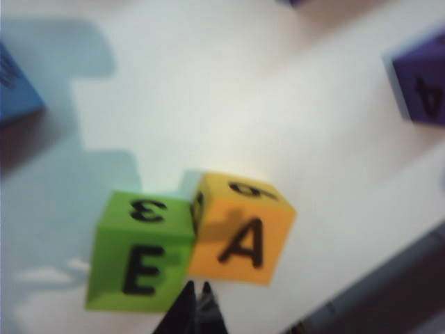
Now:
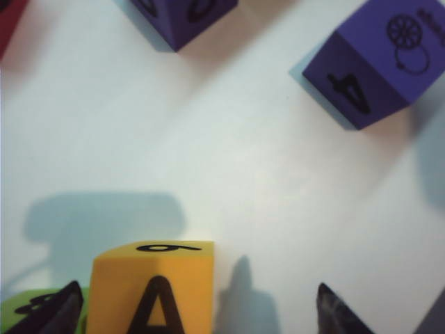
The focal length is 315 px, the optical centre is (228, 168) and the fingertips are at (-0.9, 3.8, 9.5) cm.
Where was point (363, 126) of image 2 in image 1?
[417, 120]
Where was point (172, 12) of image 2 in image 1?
out of view
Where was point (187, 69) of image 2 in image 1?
[297, 29]
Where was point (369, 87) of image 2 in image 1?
out of view
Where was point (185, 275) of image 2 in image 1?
[272, 220]
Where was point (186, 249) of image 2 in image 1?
[268, 198]
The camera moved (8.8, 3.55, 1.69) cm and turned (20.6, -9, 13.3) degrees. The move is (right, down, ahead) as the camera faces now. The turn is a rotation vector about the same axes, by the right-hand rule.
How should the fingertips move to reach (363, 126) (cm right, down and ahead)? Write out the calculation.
In image 1: (417, 120)
Lens distortion: small
With the camera's turn undone = (417, 120) rotated by (-20.6, 9, -13.3) degrees = (483, 182)
Parallax in x = 483 − 363 = 120 px
Pixels from centre = 483 − 228 = 255 px
Depth = (focal length × move right − pixels from centre × move ahead) ÷ parallax = (315 × 8.8 − 255 × 1.69) ÷ 120 = (2772 − 430.95) ÷ 120 = 2341.05 ÷ 120 = 19.5 cm
Right of the camera = (x − centre x) × depth ÷ focal length = (363 − 228) × 19.5 ÷ 315 = 8.4 cm
Down from the camera = (y − centre y) × depth ÷ focal length = (126 − 168) × 19.5 ÷ 315 = -2.6 cm
Offset = (right, down, depth) − fingertips = (8.4, -2.6, 19.5) − (-0.9, 3.8, 9.5) = (9.3, -6.4, 10.0) cm
Between the fingers? no
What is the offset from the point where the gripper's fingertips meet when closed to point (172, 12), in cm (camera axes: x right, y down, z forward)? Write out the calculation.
In image 1: out of view, so can't triangulate
Depth by eye ≈ 15.4 cm
Right of the camera = (x − centre x) × depth ÷ focal length = (172 − 228) × 15.4 ÷ 315 = -2.7 cm
Down from the camera = (y − centre y) × depth ÷ focal length = (12 − 168) × 15.4 ÷ 315 = -7.6 cm
Offset = (right, down, depth) − fingertips = (-2.7, -7.6, 15.4) − (-0.9, 3.8, 9.5) = (-1.8, -11.4, 5.9) cm
Between the fingers? no
